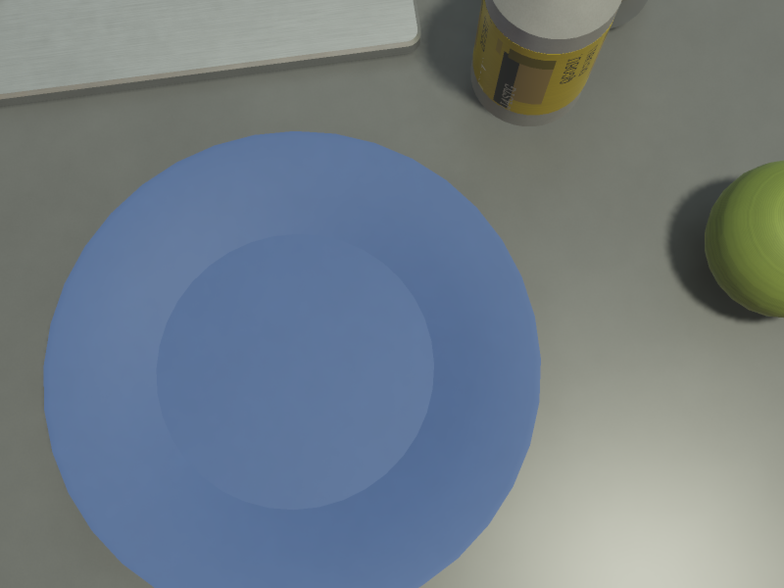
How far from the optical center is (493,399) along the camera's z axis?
0.45 meters

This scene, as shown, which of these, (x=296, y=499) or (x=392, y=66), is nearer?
(x=296, y=499)

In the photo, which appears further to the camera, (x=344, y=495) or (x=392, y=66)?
(x=392, y=66)

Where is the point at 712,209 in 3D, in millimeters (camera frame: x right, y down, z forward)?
(160, -42, 452)

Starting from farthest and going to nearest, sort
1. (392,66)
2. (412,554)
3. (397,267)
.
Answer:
(392,66) > (397,267) > (412,554)

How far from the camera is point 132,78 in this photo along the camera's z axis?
495 millimetres

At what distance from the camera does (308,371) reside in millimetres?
465

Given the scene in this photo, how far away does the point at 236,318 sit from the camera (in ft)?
1.55

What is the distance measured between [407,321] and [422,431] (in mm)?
57

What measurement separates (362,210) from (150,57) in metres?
0.15

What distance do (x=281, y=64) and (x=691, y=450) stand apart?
29.8 cm

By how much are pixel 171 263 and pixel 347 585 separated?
0.609 feet

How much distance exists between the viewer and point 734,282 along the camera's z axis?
17.15 inches

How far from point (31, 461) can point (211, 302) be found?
0.12m

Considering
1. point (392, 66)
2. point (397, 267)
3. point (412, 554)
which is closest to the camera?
point (412, 554)

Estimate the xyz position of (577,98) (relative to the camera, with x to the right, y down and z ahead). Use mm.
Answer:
(101, -107, 495)

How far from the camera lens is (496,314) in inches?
18.13

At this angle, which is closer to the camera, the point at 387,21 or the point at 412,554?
the point at 412,554

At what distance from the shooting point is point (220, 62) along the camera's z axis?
497mm

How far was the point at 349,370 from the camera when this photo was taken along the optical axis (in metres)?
0.47

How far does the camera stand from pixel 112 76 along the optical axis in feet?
1.62

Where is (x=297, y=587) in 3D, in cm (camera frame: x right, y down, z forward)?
(-4.5, 13.9, 43.0)

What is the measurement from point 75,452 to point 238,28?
0.24m
